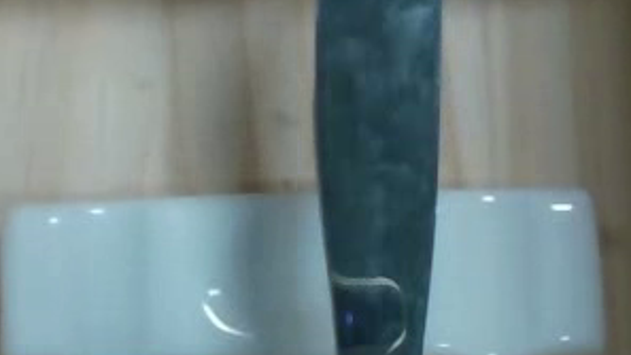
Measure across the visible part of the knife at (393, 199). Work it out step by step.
Physical size ~ 1.6 cm
Endpoints: (321, 198), (436, 201)
Size in pixels = sqrt((436 - 321)**2 + (201 - 198)**2) = 115 px
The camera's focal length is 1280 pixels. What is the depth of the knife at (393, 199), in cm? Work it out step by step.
Distance = focal length * physical size / size in pixels = 1280 * 1.6 / 115 = 17.8 cm
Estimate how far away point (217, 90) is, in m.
0.266
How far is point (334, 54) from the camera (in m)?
0.177
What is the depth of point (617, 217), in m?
0.259
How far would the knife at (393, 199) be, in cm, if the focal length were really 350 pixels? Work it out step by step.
Distance = focal length * physical size / size in pixels = 350 * 1.6 / 115 = 4.9 cm
